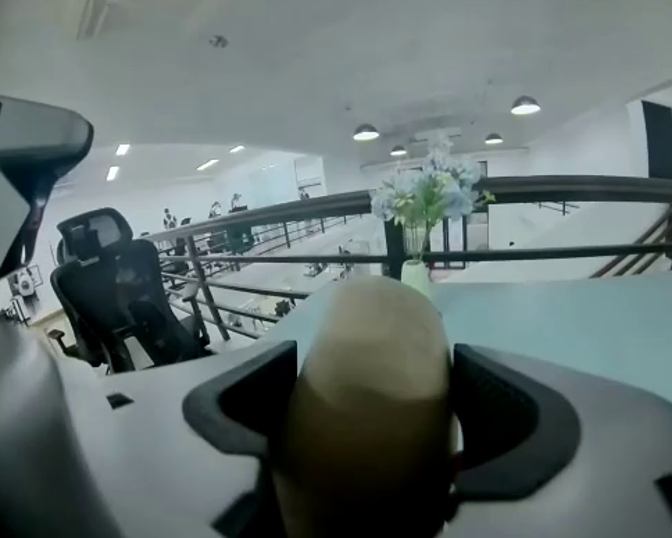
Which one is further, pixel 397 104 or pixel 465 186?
pixel 397 104

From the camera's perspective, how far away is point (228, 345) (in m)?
1.540

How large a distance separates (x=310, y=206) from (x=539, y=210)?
258.03 inches

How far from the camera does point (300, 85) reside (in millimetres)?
2954

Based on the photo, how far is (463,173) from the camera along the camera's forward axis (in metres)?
0.244

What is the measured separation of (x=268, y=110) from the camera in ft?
10.495

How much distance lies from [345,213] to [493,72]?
4.369 meters

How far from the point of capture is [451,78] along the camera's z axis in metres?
2.539

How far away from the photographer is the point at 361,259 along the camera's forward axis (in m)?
0.798

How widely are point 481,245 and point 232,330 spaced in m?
7.638

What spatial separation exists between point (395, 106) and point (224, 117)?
11.516 feet

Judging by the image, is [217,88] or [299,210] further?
[217,88]

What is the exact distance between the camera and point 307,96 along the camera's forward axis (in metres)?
3.308

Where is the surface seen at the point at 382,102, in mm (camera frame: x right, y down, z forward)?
(873, -3585, 3613)

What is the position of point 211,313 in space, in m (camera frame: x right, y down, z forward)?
(-0.923, 0.337, 1.497)

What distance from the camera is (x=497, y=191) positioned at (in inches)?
16.66

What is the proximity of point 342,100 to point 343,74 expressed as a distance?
0.808m

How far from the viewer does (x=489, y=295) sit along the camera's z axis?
420mm

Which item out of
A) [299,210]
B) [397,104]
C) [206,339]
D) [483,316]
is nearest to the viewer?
[483,316]

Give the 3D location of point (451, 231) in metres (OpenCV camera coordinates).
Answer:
(4.235, -1.338, 6.828)

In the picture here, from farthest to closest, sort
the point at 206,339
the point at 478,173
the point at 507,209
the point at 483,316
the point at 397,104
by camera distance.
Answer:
1. the point at 507,209
2. the point at 397,104
3. the point at 206,339
4. the point at 483,316
5. the point at 478,173

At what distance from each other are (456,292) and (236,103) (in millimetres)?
3979

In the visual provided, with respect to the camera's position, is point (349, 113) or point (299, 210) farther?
point (349, 113)
